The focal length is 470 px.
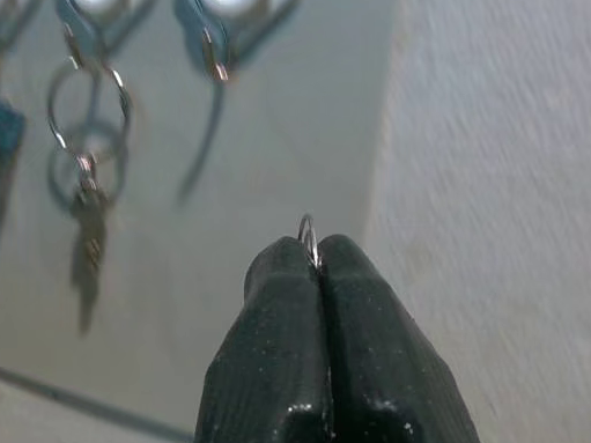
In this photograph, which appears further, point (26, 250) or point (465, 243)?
point (26, 250)

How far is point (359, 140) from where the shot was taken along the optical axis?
164 millimetres

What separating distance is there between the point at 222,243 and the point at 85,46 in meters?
0.098

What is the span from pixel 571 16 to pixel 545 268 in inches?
3.02

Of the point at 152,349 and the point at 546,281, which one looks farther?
the point at 152,349

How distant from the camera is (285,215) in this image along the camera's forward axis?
174 mm

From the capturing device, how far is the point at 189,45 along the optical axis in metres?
0.175

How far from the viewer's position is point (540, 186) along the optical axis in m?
0.152

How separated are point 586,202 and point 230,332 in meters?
0.130

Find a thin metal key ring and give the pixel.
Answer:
[305, 227]

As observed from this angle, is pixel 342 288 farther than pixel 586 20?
No

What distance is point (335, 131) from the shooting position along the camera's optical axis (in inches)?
6.49

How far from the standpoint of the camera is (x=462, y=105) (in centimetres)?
15.5

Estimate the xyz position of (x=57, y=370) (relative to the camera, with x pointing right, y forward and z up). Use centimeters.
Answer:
(-11.6, 22.3, -7.3)

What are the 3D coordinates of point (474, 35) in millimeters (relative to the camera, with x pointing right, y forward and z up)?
(56, 151, 59)

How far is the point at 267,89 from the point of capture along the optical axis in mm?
169

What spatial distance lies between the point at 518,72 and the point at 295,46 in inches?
2.84

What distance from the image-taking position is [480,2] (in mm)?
150
